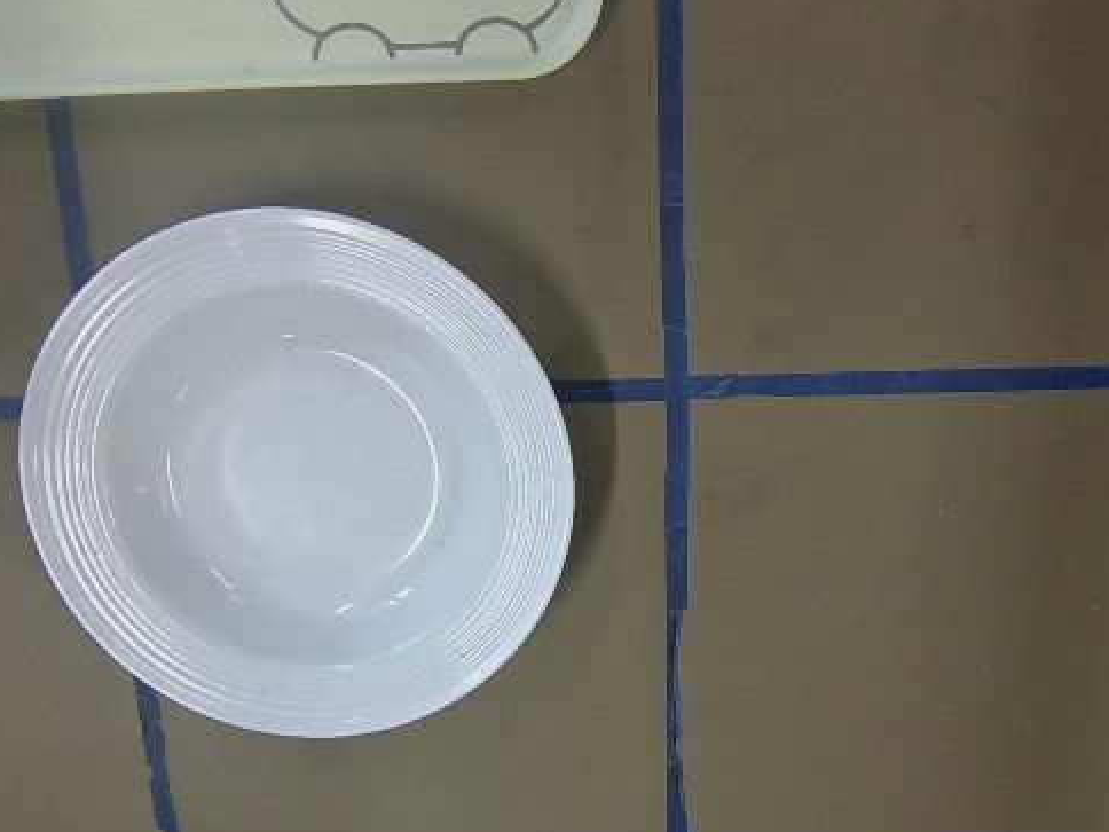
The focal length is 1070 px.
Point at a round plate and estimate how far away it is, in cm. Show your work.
Position in the image: (296, 477)
Endpoints: (21, 472), (571, 472)
Size in the image = 571 - 21 = 550 px
Physical size ≈ 22.0 cm
Depth = focal length · physical size / size in the image = 1070 · 22.0 / 550 = 42.8 cm
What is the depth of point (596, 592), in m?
0.487
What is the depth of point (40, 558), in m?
0.473
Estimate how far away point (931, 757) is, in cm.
51.7
